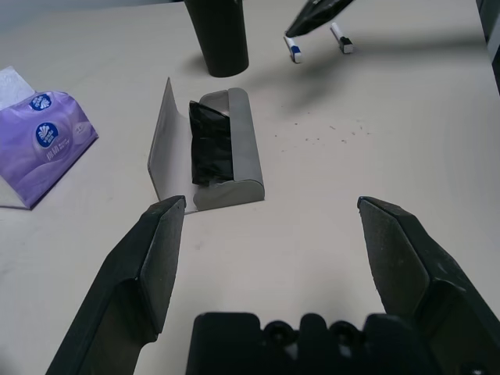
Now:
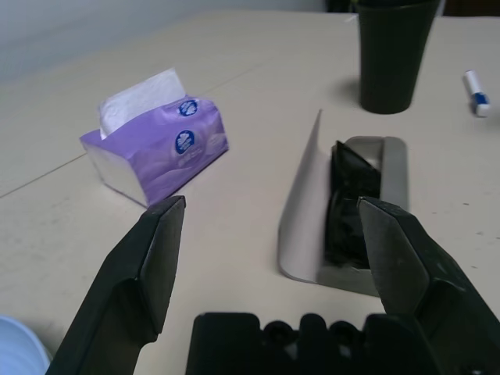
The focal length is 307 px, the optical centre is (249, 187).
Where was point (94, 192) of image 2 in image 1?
out of view
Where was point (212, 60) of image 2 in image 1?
[61, 63]
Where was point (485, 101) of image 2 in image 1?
[298, 51]
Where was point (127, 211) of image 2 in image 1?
[4, 218]
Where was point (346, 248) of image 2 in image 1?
[208, 170]
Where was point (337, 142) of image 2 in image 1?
[190, 101]
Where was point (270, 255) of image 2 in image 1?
hidden
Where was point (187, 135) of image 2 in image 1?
[47, 127]
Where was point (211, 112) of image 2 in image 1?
[67, 103]
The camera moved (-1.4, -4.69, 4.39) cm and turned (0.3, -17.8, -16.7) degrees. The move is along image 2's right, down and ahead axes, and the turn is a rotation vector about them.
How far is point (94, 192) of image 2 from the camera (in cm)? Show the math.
Match in image 1: out of view, so can't triangulate
Depth by eye ~ 33.6 cm
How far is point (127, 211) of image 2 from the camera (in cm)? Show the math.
Match in image 1: (4, 218)
Lens distortion: small
Corrected for the turn = (4, 218) rotated by (-0.3, 17.8, 16.7) degrees = (132, 167)
Parallax in y = 167 - 211 = -44 px
Pixels from centre = 167 - 187 = -20 px
Depth = (focal length * move down - pixels from centre * move ahead) / parallax = (307 * (-4.69) - (-20) * 4.39) / (-44) = (-1439.83 - (-87.8)) / (-44) = -1352.03 / (-44) = 30.7 cm
